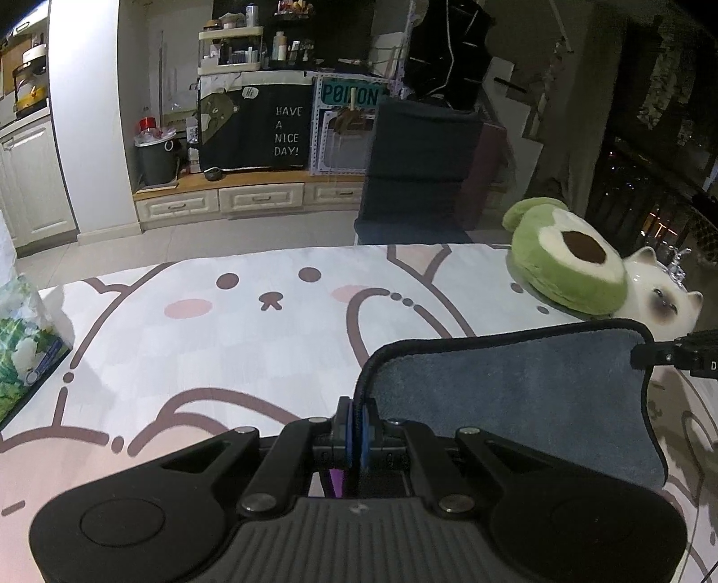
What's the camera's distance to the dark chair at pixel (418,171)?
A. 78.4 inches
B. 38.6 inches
B
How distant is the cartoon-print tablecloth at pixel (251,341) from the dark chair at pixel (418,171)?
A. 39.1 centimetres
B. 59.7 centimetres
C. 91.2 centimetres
C
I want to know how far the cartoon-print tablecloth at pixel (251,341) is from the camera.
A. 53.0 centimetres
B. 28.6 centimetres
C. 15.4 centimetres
B
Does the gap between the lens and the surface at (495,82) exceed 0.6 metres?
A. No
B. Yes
B
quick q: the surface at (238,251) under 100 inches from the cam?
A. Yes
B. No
A
